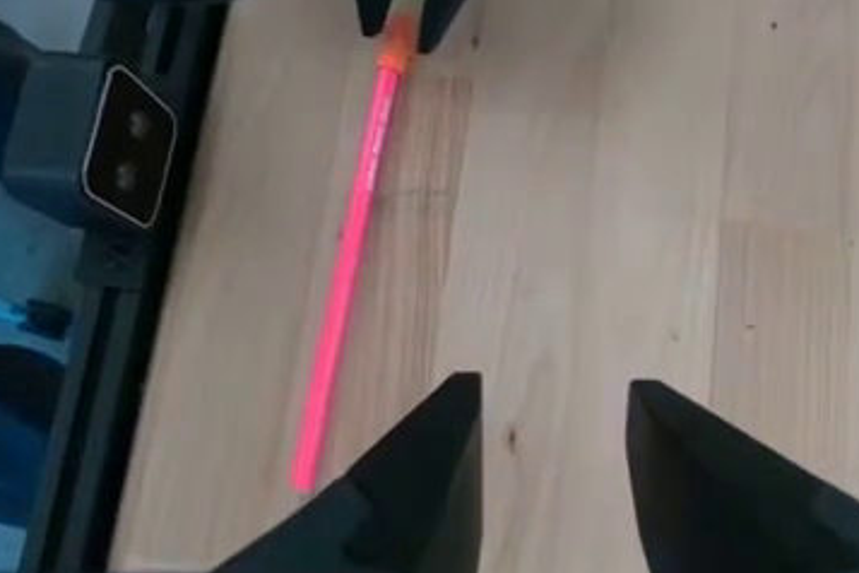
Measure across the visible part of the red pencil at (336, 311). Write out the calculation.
Real size: about 17.4 cm
Edges: (296, 489), (404, 17)
Size in the image = sqrt((404 - 296)^2 + (489 - 17)^2) = 484 px
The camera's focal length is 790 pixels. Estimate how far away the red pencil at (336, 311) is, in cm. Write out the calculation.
Distance = focal length * real size / size in the image = 790 * 17.4 / 484 = 28.4 cm
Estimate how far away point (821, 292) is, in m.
0.273
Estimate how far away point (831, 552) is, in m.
0.060
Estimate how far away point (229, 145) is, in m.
0.288
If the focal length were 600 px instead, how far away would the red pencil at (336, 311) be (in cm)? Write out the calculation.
Distance = focal length * real size / size in the image = 600 * 17.4 / 484 = 21.6 cm
